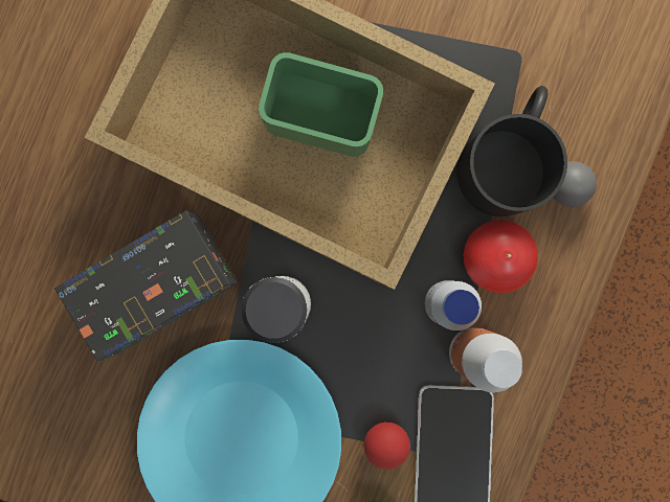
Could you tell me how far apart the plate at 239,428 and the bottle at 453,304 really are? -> about 24 cm
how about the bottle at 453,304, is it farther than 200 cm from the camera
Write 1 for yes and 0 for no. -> 0
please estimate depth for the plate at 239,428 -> about 82 cm
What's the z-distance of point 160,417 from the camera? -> about 81 cm
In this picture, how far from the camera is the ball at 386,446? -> about 79 cm
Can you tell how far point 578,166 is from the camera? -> about 80 cm
